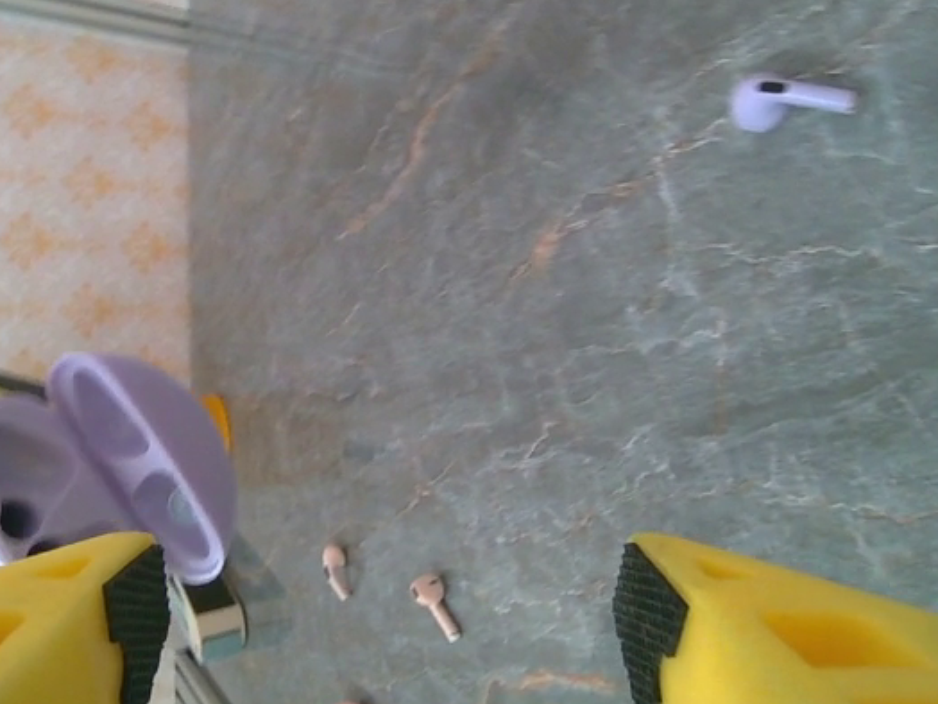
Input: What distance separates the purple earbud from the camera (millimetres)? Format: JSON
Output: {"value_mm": 192}
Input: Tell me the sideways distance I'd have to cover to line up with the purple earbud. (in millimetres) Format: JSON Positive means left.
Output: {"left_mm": -109}
